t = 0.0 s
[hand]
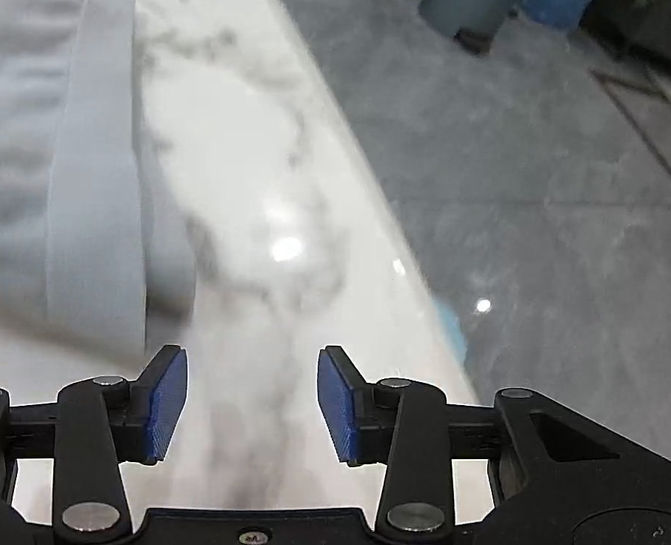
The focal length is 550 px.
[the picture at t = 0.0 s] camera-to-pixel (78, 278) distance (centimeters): 17
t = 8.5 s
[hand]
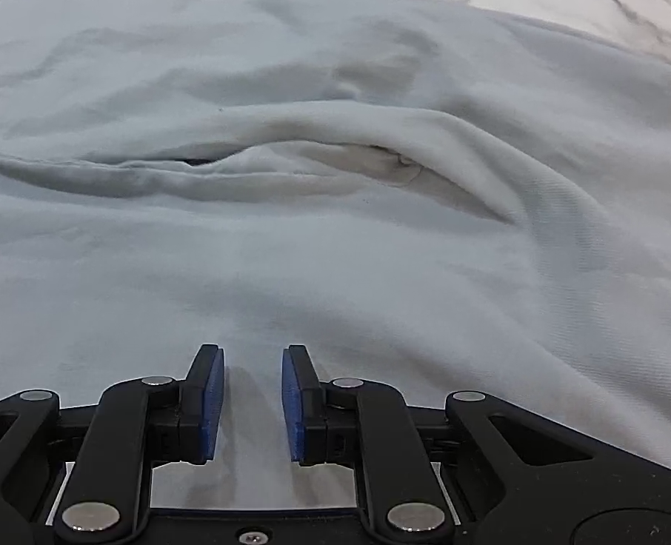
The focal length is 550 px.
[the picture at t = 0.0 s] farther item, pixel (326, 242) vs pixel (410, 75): pixel (410, 75)
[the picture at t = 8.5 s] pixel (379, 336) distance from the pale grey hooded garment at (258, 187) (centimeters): 7
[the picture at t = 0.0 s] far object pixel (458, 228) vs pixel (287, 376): pixel (458, 228)
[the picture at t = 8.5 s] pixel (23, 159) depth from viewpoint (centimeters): 22
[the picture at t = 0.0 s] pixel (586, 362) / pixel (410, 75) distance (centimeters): 74
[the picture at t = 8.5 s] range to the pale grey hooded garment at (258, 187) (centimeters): 21
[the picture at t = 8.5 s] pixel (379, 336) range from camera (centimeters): 18
